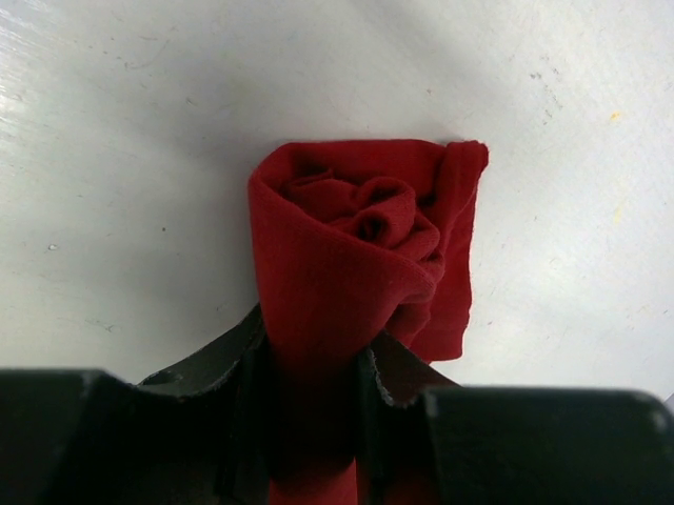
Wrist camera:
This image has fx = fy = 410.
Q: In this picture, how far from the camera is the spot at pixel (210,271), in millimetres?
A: Around 139 mm
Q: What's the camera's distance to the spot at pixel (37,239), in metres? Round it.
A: Around 0.11 m
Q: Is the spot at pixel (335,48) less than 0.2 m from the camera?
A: Yes
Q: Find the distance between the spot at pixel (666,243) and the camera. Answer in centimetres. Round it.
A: Around 28 cm
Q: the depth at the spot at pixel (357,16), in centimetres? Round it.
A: Around 12 cm
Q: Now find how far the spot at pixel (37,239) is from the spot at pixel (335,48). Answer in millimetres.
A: Around 98 mm
